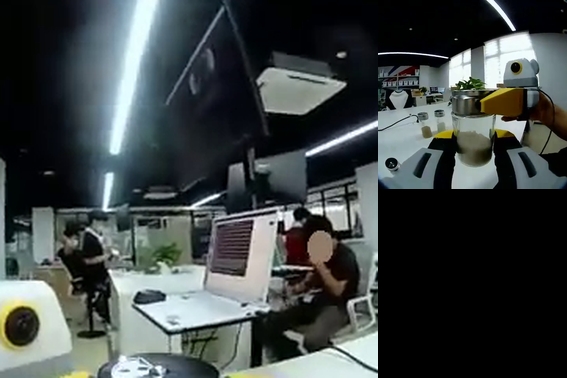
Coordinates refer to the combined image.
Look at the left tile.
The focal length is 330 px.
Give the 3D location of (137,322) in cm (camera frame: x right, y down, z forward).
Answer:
(-32.8, 85.9, 199.3)

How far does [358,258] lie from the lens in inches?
82.41

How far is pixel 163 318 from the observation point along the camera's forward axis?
2.264ft

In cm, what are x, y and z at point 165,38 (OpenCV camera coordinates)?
(-16.8, -125.0, 252.7)

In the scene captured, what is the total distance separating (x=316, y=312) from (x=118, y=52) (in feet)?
8.35

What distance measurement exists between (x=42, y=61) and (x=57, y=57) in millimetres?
149

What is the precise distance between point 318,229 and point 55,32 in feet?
8.10

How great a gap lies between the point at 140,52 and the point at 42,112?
1.74 metres

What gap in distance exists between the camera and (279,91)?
10.300 feet

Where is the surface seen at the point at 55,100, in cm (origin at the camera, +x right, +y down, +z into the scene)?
(-143.7, -100.3, 335.0)

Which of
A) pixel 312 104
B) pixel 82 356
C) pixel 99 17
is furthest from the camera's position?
pixel 312 104

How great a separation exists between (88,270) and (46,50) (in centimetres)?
246.3

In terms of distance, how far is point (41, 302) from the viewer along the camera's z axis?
0.492ft

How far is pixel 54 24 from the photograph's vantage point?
214.6 centimetres

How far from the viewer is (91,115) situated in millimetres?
3810

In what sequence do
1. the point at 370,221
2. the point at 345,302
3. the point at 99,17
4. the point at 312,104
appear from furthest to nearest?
the point at 370,221 > the point at 312,104 > the point at 99,17 > the point at 345,302

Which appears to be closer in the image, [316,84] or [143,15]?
[143,15]

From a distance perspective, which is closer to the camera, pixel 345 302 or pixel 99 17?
pixel 345 302

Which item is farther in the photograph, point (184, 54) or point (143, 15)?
point (184, 54)

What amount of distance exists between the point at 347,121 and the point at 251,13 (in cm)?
261.7

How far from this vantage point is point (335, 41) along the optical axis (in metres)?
2.52

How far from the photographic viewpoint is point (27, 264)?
5066mm

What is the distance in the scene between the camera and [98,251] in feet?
11.74
